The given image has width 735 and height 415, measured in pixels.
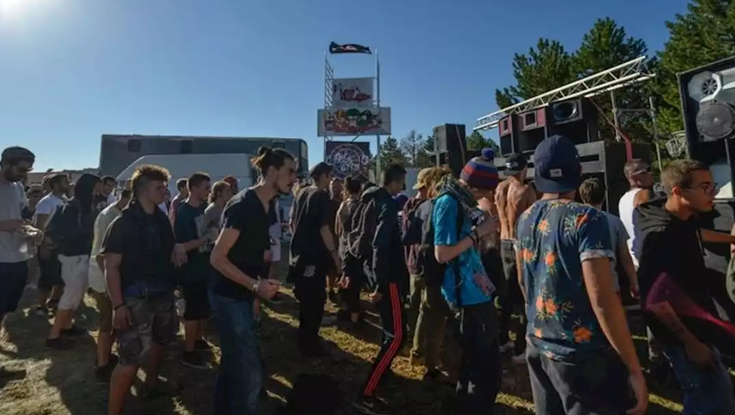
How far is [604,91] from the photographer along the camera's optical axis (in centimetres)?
1677

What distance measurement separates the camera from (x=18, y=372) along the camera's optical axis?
4058 millimetres

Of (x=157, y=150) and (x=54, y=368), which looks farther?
(x=157, y=150)

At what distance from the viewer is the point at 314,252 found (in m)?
4.32

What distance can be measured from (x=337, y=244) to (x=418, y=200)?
9.66ft

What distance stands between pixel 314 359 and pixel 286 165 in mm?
2643

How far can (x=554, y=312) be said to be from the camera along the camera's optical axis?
1.72 metres

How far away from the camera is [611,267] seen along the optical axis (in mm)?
1593

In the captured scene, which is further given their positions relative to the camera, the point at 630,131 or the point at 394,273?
the point at 630,131

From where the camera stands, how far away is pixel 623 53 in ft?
90.7

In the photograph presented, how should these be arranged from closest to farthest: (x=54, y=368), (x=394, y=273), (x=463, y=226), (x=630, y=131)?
(x=463, y=226), (x=394, y=273), (x=54, y=368), (x=630, y=131)

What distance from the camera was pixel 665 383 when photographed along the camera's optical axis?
11.2 feet

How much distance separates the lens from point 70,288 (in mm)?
4775

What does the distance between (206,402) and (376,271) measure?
187 centimetres

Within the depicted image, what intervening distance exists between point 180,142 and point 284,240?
5349 millimetres

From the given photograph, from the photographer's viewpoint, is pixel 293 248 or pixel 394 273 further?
pixel 293 248

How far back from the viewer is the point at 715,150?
4546mm

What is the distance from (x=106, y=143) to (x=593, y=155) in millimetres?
14788

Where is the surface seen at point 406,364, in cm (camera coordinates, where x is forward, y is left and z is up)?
(418, -41, -163)

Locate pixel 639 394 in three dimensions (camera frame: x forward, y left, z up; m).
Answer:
(1.54, -1.06, -0.73)

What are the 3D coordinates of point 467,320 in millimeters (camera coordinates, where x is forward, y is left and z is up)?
(2471, -619, -695)

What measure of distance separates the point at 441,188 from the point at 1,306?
3.87m

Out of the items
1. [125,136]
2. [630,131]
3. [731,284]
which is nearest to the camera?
[731,284]
